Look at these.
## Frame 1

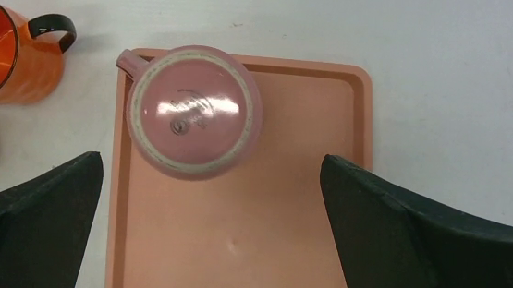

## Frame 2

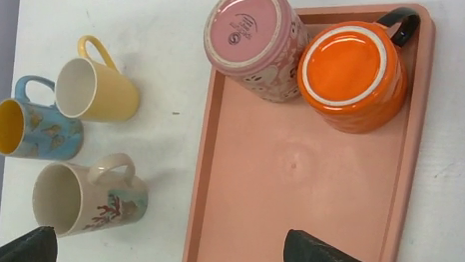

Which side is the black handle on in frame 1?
Left
